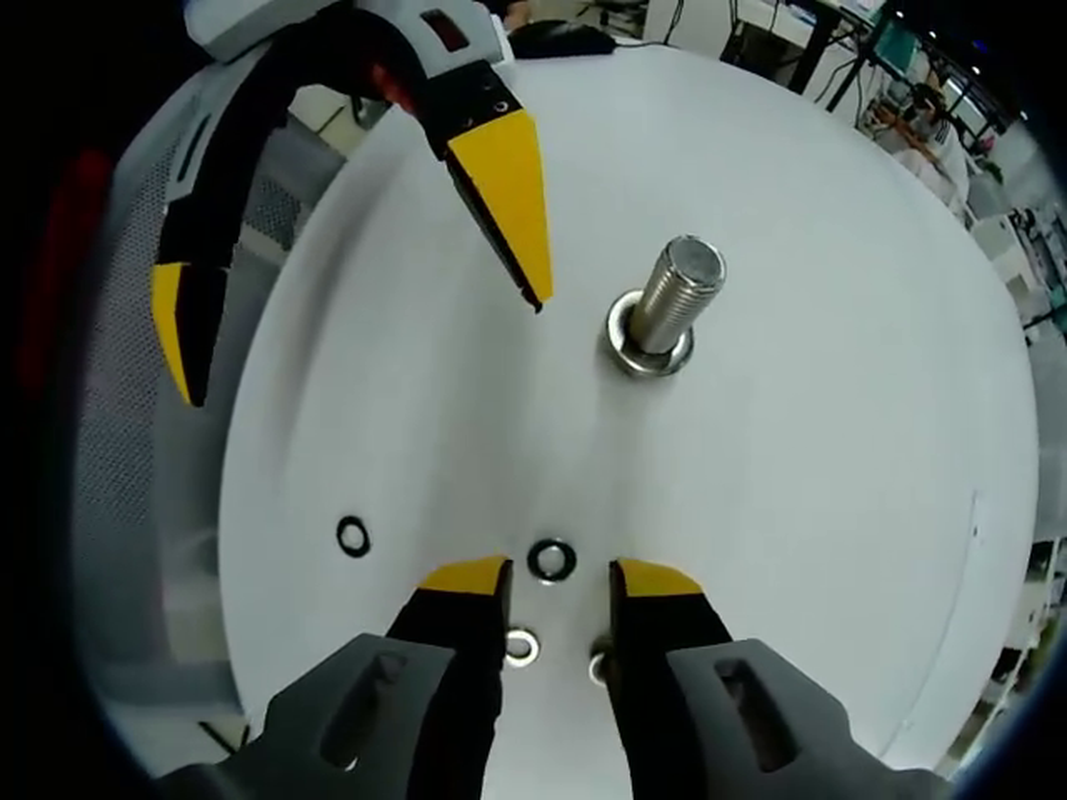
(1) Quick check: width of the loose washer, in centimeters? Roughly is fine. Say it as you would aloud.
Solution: two centimetres
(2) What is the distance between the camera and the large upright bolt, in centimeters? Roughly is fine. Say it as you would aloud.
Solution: nine centimetres
